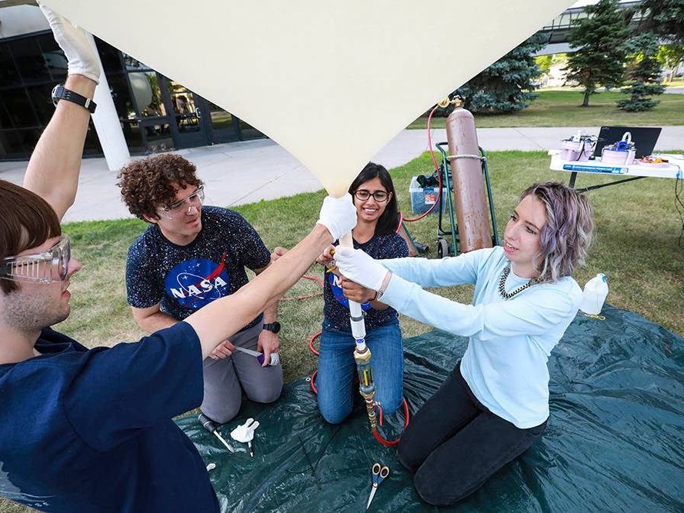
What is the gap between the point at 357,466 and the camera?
6.23 feet

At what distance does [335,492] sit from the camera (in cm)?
178

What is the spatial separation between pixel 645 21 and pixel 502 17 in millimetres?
18333

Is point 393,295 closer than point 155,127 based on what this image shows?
Yes

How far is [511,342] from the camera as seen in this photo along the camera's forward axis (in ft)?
4.99

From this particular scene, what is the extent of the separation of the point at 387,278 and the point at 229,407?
4.75 ft

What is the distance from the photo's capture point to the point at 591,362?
2421 mm

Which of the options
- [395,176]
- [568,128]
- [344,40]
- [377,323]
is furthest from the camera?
[568,128]

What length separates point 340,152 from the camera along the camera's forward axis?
1000 mm

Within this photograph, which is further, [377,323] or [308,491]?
[377,323]

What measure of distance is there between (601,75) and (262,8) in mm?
18356

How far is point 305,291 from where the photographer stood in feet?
12.0

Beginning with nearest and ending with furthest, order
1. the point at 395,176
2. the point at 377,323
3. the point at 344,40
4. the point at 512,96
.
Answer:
the point at 344,40
the point at 377,323
the point at 395,176
the point at 512,96

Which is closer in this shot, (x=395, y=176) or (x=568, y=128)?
(x=395, y=176)

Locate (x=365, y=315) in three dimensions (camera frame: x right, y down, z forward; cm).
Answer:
(15, 36, 220)

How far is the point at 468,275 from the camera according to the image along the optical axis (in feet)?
5.96

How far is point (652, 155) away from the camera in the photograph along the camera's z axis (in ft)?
11.9

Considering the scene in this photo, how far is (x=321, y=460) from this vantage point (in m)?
1.94

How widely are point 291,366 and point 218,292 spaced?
91 centimetres

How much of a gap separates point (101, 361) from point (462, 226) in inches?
123

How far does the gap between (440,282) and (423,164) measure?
6.48m

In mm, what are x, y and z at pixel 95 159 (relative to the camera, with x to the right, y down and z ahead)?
(-7652, -3013, 11307)

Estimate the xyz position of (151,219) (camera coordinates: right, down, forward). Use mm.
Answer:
(-959, -186, 1834)
